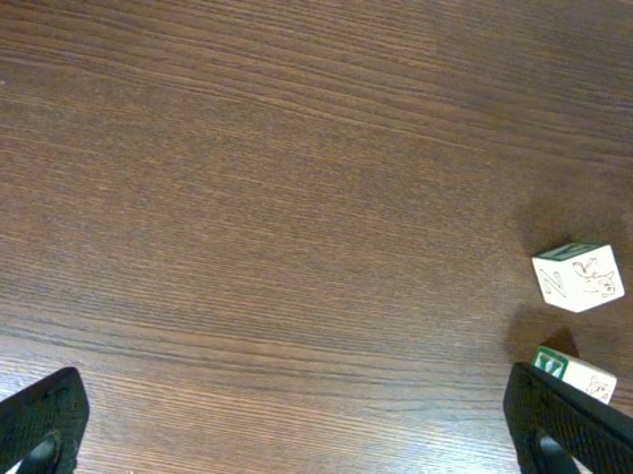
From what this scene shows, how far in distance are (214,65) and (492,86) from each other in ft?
0.56

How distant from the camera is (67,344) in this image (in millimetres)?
254

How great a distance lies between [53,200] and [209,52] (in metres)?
0.13

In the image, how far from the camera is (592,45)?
0.892 ft

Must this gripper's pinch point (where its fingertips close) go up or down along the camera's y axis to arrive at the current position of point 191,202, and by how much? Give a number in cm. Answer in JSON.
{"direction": "up", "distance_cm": 5.5}

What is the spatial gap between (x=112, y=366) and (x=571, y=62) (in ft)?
1.12

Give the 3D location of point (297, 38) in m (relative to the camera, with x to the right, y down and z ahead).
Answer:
(-0.012, -0.120, 0.258)

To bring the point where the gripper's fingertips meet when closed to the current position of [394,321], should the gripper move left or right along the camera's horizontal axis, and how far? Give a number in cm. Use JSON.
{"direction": "right", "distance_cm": 5.3}

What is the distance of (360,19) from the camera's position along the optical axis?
261 mm

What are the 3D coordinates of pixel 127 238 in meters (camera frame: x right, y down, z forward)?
(-0.115, 0.001, 0.255)

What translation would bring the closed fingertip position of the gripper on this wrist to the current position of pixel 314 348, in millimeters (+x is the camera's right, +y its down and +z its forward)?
(3, 35, 170)

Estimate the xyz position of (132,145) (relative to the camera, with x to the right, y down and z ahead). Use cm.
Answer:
(-11.1, -5.5, 25.3)

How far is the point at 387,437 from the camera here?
27.0cm

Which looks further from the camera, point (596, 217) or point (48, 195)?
point (596, 217)

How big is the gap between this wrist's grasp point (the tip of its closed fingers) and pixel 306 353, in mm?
174

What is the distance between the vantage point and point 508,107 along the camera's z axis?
10.60 inches

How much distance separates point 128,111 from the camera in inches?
9.94

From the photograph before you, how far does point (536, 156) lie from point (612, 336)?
0.13 m

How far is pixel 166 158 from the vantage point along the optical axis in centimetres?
25.5

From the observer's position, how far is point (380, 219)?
0.871 ft

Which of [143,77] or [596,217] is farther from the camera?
[596,217]

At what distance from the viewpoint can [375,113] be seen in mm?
263

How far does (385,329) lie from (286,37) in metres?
0.19

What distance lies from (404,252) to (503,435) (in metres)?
0.13
